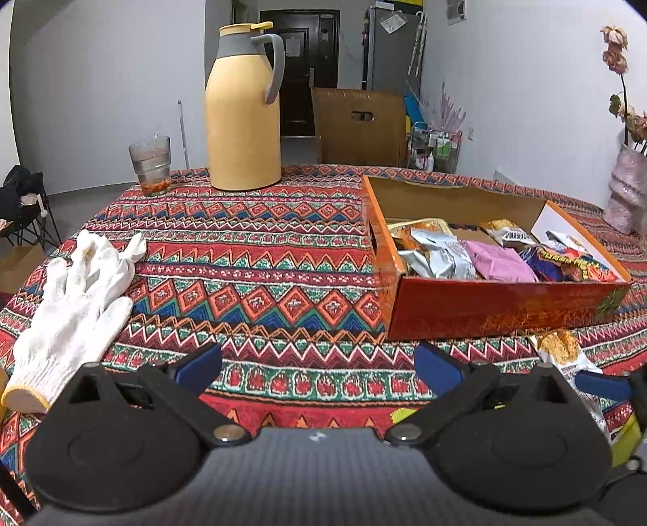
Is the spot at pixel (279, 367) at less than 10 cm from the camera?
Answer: No.
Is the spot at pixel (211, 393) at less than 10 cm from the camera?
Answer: No.
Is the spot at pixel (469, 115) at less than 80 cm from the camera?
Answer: No.
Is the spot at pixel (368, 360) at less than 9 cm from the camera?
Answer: No.
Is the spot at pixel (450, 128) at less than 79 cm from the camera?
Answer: No.
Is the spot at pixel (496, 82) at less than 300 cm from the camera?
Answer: Yes.
